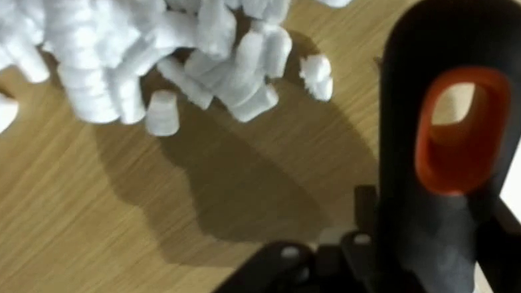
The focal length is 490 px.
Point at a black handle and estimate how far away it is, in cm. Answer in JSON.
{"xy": [467, 28], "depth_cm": 10.1}
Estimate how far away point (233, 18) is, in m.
0.187
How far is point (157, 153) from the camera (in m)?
0.252
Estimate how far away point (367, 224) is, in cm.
13.8
